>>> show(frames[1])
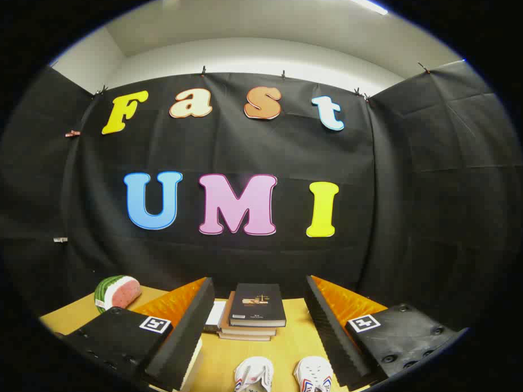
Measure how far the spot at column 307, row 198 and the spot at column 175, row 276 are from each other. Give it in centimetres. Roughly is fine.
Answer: 79 centimetres
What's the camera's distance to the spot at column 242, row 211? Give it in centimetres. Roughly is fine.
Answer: 83 centimetres
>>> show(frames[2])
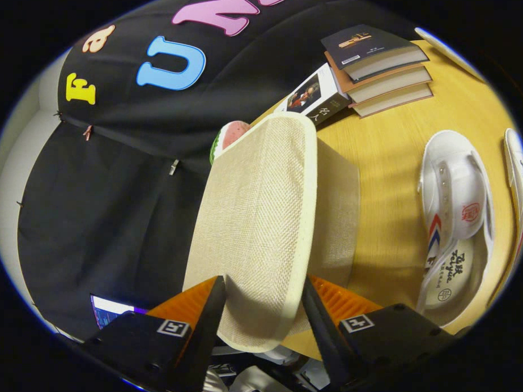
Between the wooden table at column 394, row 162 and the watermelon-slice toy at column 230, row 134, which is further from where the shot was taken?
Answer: the watermelon-slice toy
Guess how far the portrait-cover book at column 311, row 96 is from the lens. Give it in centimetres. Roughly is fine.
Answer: 34 centimetres
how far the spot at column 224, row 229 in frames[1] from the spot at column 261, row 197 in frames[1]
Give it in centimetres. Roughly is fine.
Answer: 24 centimetres
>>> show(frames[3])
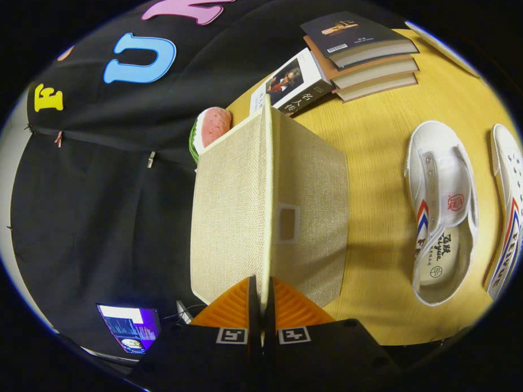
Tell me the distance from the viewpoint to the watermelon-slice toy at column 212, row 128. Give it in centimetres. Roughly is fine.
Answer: 56 centimetres
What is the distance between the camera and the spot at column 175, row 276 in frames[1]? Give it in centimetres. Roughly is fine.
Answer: 77 centimetres
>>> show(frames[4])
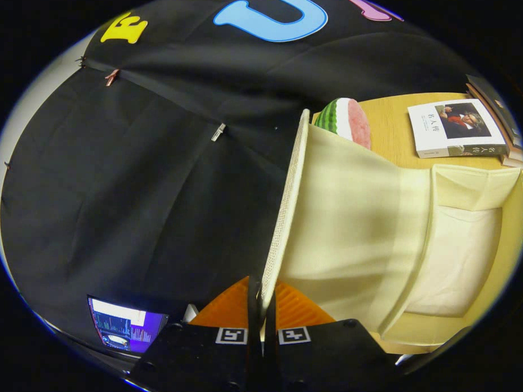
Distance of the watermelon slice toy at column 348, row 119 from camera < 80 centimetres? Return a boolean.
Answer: true
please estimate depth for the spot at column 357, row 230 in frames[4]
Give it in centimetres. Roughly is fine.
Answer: 19 centimetres
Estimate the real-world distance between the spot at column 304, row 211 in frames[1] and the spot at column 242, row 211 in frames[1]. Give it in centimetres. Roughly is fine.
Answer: 29 centimetres
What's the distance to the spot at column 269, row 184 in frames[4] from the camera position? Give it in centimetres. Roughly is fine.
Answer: 103 centimetres
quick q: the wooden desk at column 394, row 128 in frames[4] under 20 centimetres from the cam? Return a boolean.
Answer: false
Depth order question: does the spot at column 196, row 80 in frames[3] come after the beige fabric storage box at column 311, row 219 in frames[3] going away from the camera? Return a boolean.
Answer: true
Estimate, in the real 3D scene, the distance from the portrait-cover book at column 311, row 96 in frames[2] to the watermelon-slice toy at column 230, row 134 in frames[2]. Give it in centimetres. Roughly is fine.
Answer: 34 centimetres
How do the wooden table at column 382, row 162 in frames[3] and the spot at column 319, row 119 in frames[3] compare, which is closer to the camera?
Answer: the wooden table at column 382, row 162 in frames[3]
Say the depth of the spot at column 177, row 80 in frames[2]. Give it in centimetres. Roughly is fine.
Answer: 58 centimetres
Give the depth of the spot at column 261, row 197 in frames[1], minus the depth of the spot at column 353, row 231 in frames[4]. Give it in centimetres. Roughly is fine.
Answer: 66 centimetres
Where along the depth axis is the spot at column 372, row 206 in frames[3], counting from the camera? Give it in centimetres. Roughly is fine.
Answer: 25 centimetres
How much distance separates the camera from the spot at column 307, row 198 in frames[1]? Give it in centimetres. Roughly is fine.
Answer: 87 centimetres
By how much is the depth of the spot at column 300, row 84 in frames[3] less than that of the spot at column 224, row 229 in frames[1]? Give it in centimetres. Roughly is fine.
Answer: 52 centimetres
